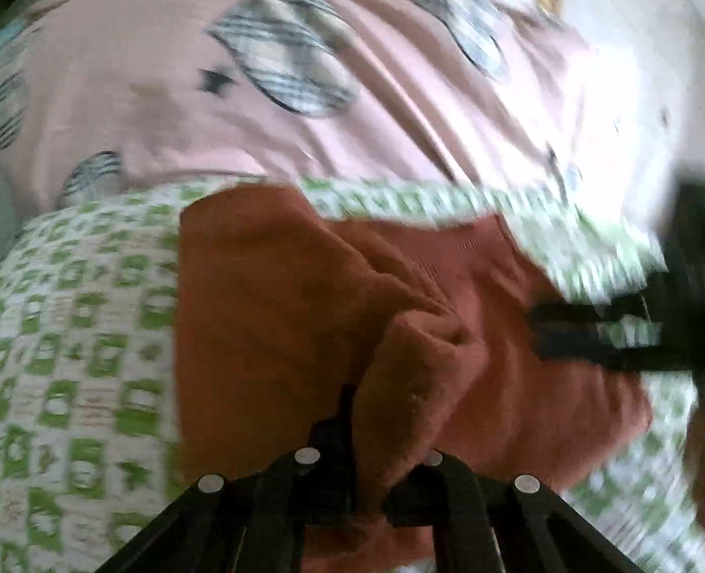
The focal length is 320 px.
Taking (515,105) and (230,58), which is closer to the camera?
(230,58)

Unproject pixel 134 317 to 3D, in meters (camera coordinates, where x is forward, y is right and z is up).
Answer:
(0.233, -0.196, -0.023)

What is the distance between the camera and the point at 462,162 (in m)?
0.46

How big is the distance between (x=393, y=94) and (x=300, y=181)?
17.7 centimetres

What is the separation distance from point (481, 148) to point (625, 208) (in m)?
0.60

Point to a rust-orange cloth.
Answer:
(273, 298)

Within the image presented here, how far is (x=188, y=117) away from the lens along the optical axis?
0.32 metres

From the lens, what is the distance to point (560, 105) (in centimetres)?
44.8

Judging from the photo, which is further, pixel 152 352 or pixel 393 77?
pixel 393 77

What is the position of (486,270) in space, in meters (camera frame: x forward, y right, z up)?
(0.293, 0.131, 0.017)

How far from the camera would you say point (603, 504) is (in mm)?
126

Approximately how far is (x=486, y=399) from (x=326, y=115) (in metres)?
0.38

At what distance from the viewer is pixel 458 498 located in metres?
0.06

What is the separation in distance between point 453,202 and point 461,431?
13.66 inches

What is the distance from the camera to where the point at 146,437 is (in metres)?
0.16

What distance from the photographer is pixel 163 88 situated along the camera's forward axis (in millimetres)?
280

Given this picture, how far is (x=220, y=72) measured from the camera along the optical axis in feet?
0.97

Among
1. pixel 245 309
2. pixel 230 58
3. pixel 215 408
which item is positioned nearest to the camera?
pixel 215 408

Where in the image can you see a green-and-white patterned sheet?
(68, 339)
